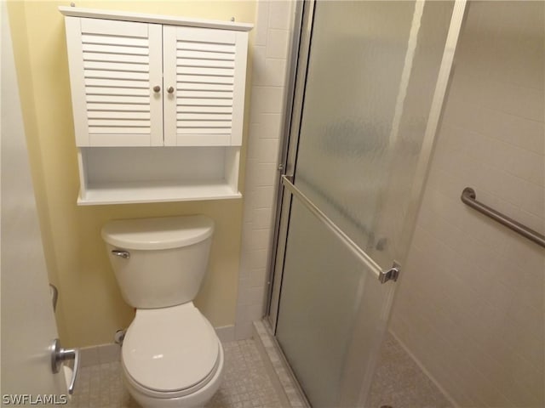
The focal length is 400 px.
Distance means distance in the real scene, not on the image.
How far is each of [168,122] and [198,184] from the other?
1.07 ft

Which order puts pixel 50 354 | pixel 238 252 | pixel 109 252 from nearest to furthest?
1. pixel 50 354
2. pixel 109 252
3. pixel 238 252

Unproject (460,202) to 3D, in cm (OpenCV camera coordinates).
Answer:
(78, -1, 165)

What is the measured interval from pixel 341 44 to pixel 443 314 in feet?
4.10

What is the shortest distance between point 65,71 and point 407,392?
73.9 inches

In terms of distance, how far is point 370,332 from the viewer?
110 cm

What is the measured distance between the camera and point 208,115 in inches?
54.5

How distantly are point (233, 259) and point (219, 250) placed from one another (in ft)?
0.30

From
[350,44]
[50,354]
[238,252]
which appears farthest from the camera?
[238,252]

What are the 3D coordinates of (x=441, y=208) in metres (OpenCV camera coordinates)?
(0.74, 0.02, 1.75)

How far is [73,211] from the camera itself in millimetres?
1526

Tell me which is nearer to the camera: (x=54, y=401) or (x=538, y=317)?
(x=54, y=401)

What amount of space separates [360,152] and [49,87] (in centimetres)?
105

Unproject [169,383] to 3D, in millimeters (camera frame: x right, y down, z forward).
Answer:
(-332, 582, 1286)

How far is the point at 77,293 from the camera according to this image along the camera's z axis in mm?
1677

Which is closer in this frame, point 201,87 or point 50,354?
point 50,354

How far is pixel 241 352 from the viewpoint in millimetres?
1978

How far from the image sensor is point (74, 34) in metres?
1.17

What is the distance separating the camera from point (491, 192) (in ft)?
4.94

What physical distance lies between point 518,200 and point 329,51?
846mm

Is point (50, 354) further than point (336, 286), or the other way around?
point (336, 286)

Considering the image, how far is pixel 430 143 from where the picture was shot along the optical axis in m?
0.85

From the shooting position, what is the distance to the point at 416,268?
1.93m
